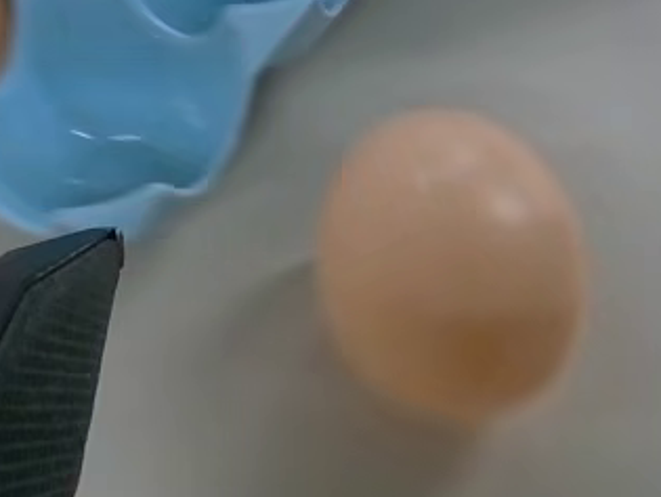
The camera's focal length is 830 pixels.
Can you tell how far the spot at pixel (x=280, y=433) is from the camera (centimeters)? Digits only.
12.0
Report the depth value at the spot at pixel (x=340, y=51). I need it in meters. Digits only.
0.175
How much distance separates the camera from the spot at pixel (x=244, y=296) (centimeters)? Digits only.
13.3
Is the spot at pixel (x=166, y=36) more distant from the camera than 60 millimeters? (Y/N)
Y
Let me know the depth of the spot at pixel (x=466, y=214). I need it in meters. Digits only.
0.133
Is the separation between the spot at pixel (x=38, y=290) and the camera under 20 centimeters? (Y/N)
Y
